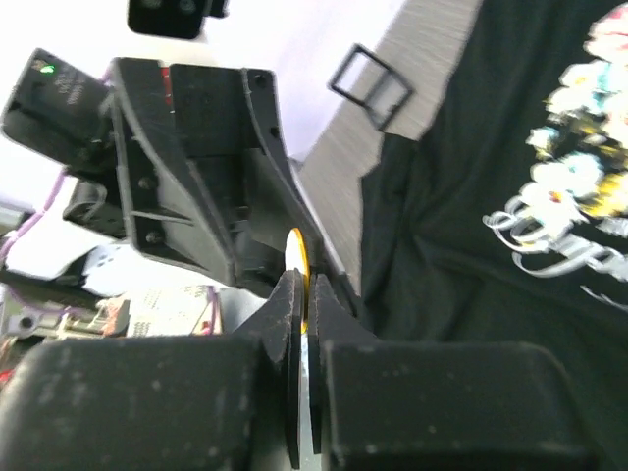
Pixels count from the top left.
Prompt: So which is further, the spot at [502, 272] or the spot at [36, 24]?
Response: spot at [36, 24]

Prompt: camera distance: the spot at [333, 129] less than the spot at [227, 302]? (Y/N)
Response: Y

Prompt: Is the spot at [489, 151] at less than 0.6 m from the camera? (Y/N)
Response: Y

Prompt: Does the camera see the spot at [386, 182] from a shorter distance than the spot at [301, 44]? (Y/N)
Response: Y

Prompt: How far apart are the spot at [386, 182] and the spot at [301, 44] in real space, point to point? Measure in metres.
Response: 0.32

